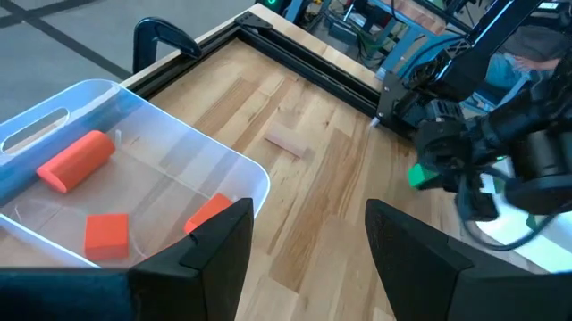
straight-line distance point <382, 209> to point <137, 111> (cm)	28.9
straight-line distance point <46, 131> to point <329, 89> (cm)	43.7
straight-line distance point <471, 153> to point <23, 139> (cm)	45.0
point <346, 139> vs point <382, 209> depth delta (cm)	39.3
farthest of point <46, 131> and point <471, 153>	point <471, 153>
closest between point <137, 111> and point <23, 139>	point <23, 139>
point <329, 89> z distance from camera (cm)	55.4
